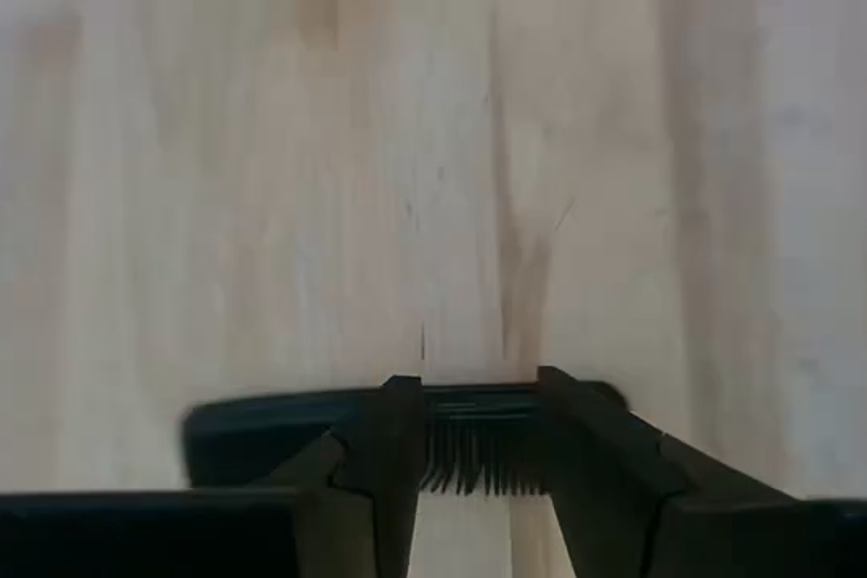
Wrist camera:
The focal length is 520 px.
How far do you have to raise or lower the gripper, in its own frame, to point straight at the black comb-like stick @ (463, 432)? 2.9 cm down
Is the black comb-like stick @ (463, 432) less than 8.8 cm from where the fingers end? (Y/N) Y
